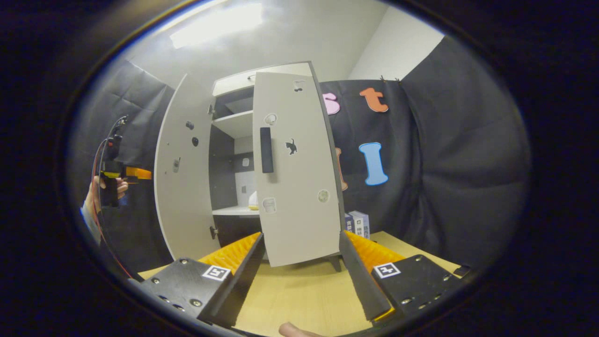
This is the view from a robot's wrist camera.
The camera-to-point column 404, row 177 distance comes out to 34 inches.
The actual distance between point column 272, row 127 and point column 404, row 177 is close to 37 inches.
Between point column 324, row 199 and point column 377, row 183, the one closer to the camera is point column 324, row 199.
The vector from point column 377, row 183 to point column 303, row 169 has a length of 27 inches.
